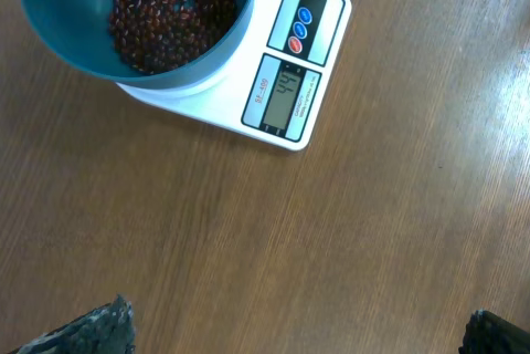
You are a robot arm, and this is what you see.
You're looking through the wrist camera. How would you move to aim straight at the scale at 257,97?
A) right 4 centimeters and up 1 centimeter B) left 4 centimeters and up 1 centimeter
B) left 4 centimeters and up 1 centimeter
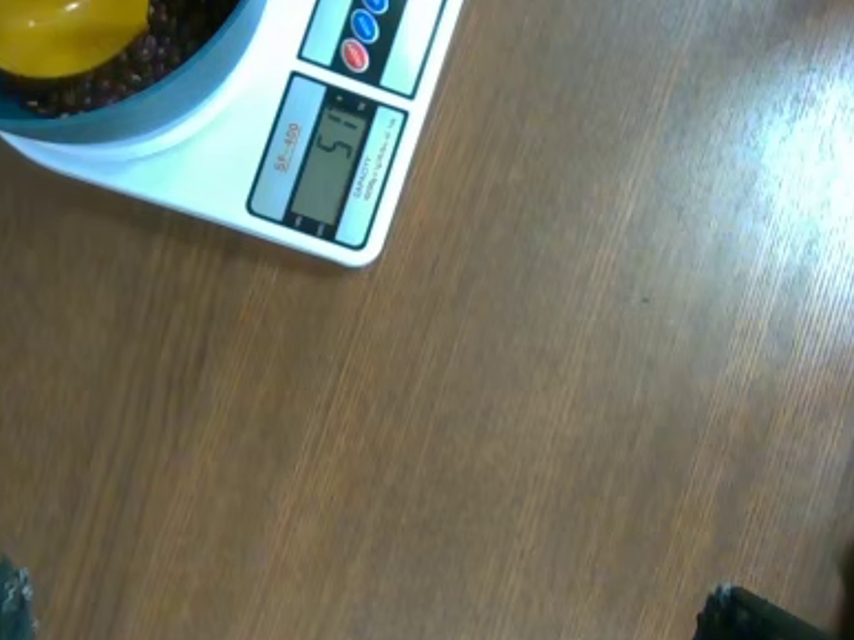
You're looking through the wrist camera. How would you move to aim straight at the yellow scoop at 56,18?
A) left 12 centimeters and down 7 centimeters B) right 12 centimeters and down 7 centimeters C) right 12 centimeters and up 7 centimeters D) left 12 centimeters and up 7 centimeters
D) left 12 centimeters and up 7 centimeters
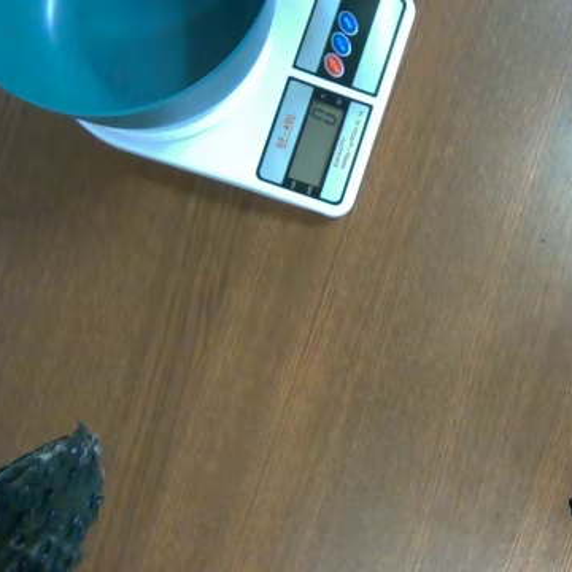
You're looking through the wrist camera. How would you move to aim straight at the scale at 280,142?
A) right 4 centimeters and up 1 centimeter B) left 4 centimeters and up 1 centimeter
B) left 4 centimeters and up 1 centimeter
